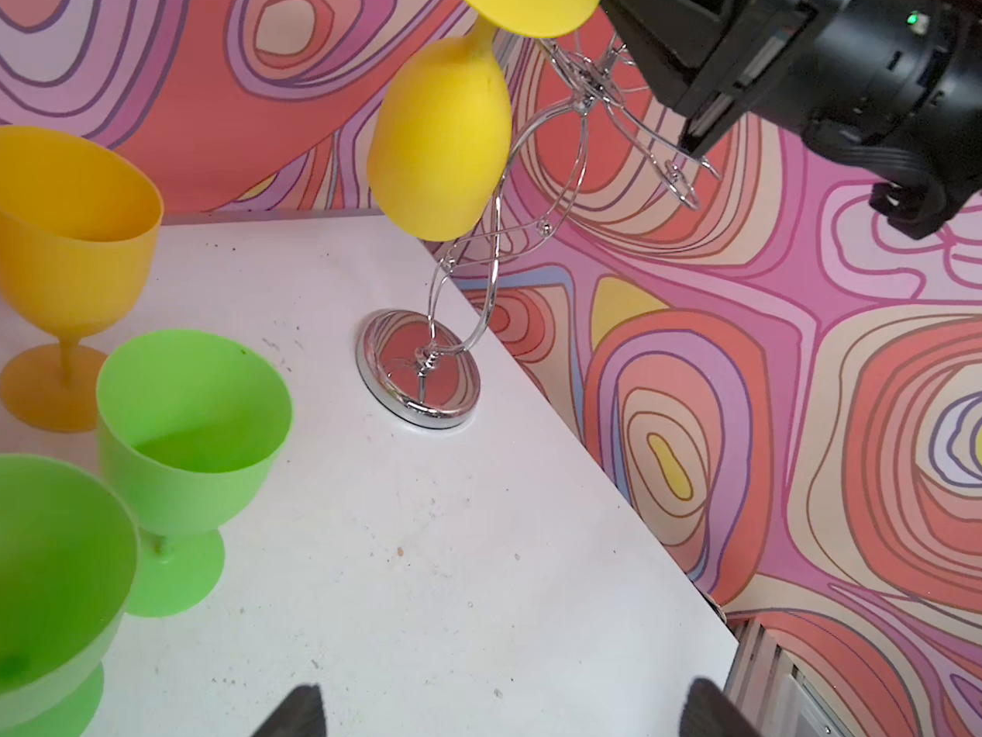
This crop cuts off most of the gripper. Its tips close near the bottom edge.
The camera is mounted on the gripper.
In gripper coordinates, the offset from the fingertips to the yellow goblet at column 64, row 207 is 25.0 centimetres to the left, 5.5 centimetres up and 26.8 centimetres forward.
